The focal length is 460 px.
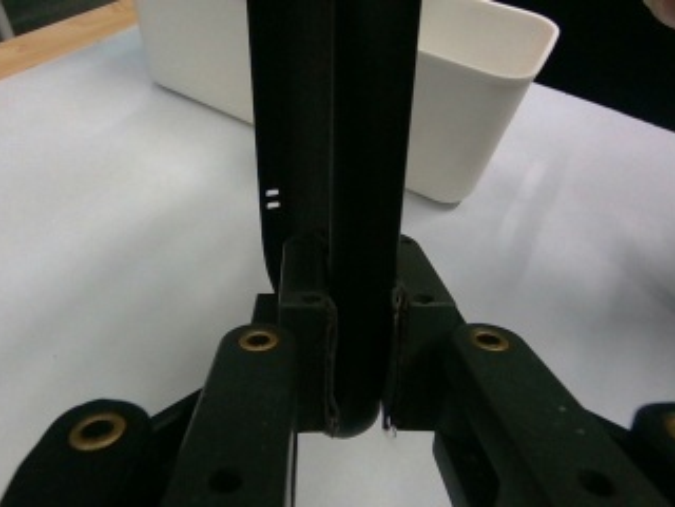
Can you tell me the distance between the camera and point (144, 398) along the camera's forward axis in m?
0.195

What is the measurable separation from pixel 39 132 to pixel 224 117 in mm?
130

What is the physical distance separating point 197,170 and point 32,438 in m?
0.182

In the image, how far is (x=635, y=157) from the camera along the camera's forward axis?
379mm

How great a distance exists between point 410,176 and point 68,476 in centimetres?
26.9

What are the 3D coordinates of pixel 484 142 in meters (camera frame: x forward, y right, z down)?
(0.263, 0.082, -0.062)

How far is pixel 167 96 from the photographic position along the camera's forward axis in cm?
35.2

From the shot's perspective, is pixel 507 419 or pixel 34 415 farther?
pixel 34 415

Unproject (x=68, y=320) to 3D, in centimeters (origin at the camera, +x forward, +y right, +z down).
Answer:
(21.3, -13.1, 3.2)

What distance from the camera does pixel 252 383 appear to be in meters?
0.062

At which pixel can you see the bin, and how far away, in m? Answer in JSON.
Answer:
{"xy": [477, 96], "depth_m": 0.240}

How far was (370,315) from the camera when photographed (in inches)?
3.15

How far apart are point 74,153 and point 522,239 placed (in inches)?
11.74

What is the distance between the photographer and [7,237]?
9.48 inches

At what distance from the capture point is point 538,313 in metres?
0.259

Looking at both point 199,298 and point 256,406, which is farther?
point 199,298

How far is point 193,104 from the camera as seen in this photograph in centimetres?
34.9

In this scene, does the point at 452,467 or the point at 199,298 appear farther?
the point at 199,298

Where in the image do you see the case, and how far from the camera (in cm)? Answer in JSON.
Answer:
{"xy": [334, 159], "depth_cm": 7.1}
